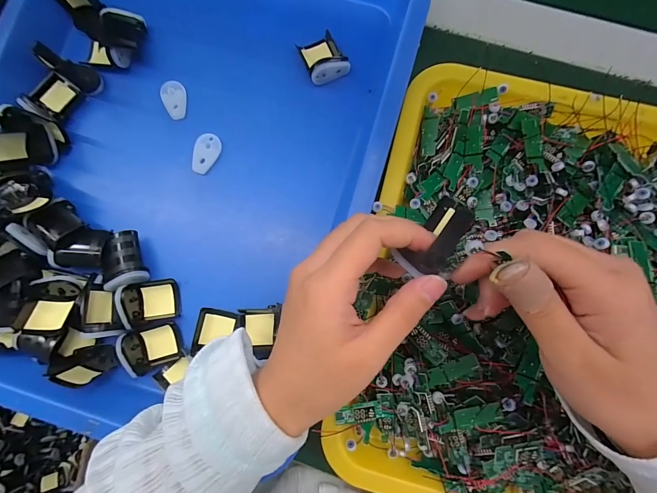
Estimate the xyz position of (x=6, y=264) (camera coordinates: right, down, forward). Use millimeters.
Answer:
(-255, 14, 258)

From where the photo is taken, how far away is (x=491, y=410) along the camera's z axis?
0.219m

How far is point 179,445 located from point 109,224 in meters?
0.195

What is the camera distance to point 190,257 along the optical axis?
281 millimetres

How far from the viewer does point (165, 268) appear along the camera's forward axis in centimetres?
27.8

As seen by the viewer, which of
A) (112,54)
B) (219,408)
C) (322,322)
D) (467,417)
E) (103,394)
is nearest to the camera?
(322,322)

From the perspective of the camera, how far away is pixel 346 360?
6.06 inches

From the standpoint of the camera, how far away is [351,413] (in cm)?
23.5

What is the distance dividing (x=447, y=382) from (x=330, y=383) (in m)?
0.116

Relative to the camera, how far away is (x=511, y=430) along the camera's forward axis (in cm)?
22.2

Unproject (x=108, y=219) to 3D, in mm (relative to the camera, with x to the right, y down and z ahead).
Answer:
(-190, -24, 281)

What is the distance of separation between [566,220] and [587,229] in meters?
0.014

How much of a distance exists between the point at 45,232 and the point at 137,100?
13.9 cm

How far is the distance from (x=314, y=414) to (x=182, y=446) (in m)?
0.076

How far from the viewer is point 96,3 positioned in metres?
0.286

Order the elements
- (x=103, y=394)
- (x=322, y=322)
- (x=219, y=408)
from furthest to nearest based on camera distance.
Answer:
1. (x=103, y=394)
2. (x=219, y=408)
3. (x=322, y=322)

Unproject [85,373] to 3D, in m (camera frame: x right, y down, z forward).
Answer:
(-0.188, 0.098, 0.251)

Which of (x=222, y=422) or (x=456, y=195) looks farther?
(x=456, y=195)

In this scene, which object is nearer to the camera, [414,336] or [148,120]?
[414,336]

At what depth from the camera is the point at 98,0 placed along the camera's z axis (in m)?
0.289

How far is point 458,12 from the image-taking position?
37.8 cm

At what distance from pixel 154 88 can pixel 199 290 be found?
189mm
